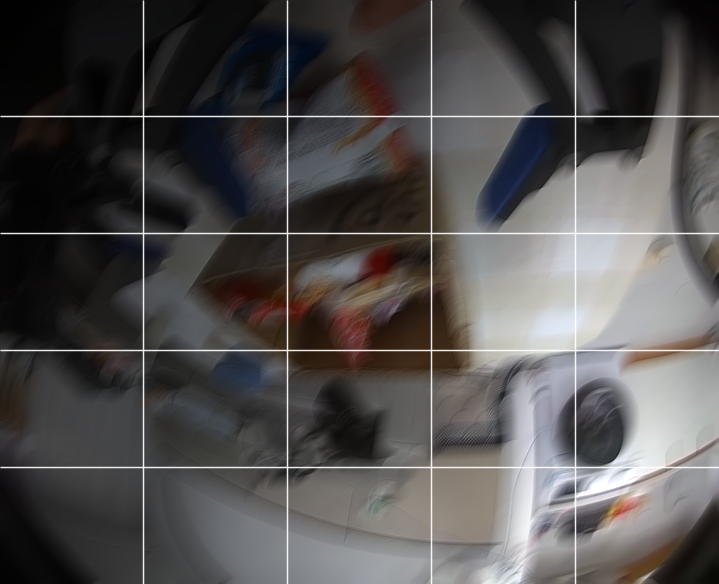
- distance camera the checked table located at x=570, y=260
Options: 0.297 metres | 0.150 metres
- 0.297 metres
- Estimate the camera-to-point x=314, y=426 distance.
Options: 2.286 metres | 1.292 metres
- 2.286 metres
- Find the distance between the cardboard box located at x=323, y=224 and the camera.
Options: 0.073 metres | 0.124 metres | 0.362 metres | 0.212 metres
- 0.212 metres
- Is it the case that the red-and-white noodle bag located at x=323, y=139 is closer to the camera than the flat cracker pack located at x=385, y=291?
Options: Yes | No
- Yes
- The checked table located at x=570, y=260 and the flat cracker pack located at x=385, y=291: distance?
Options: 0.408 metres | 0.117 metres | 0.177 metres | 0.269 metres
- 0.269 metres
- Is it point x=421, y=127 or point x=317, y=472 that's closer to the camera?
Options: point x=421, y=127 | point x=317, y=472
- point x=421, y=127
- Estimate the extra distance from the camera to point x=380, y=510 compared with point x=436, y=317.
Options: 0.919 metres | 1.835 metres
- 1.835 metres
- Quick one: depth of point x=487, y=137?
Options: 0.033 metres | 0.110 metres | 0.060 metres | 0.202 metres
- 0.202 metres
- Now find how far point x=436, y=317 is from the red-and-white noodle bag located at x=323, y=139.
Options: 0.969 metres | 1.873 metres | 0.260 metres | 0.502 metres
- 0.260 metres
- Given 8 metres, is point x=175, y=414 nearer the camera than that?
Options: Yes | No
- Yes
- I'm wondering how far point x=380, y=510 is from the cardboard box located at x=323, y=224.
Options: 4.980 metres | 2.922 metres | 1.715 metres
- 2.922 metres
